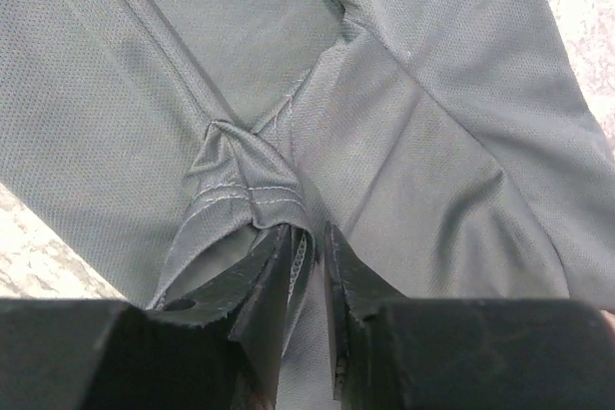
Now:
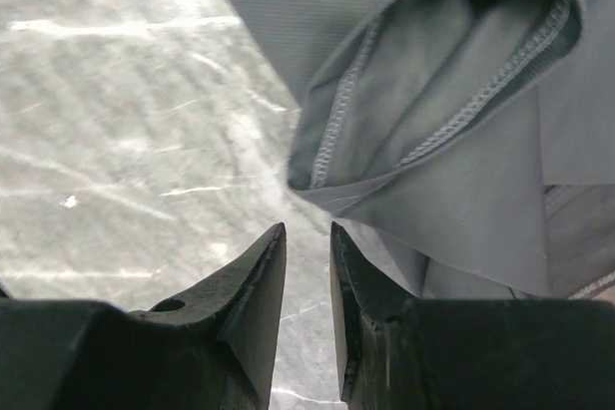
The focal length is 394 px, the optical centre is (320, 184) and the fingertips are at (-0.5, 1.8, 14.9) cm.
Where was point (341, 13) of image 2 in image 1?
[159, 224]
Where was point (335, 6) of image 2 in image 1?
[153, 220]
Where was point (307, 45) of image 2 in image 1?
[131, 253]
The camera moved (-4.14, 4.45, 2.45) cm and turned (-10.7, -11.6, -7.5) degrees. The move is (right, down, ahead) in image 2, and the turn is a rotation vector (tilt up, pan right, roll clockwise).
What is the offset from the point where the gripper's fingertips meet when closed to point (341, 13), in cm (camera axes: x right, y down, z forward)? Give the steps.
In image 1: (159, 224)
Lens distortion: small
With the camera's turn undone = (159, 224) rotated by (10.7, 11.6, 7.5) degrees = (247, 135)
Parallax in y = 135 - 13 = 122 px
Pixels from centre = 135 - 184 = -49 px
Depth = (focal length * move down - pixels from centre * move ahead) / parallax = (394 * 4.45 - (-49) * 2.45) / 122 = (1753.3 - (-120.05)) / 122 = 1873.35 / 122 = 15.4 cm
Right of the camera = (x - centre x) * depth / focal length = (341 - 320) * 15.4 / 394 = 0.8 cm
Down from the camera = (y - centre y) * depth / focal length = (13 - 184) * 15.4 / 394 = -6.7 cm
From the fingertips = (right, down, depth) - fingertips = (0.8, -6.7, 15.4) - (-0.5, 1.8, 14.9) = (1.3, -8.5, 0.5) cm
Between the fingers? no
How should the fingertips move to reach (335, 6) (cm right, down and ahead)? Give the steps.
In image 1: (153, 220)
Lens distortion: small
With the camera's turn undone = (153, 220) rotated by (10.7, 11.6, 7.5) degrees = (242, 130)
Parallax in y = 130 - 6 = 124 px
Pixels from centre = 130 - 184 = -54 px
Depth = (focal length * move down - pixels from centre * move ahead) / parallax = (394 * 4.45 - (-54) * 2.45) / 124 = (1753.3 - (-132.3)) / 124 = 1885.6 / 124 = 15.2 cm
Right of the camera = (x - centre x) * depth / focal length = (335 - 320) * 15.2 / 394 = 0.6 cm
Down from the camera = (y - centre y) * depth / focal length = (6 - 184) * 15.2 / 394 = -6.9 cm
From the fingertips = (right, down, depth) - fingertips = (0.6, -6.9, 15.2) - (-0.5, 1.8, 14.9) = (1.1, -8.7, 0.3) cm
Between the fingers? no
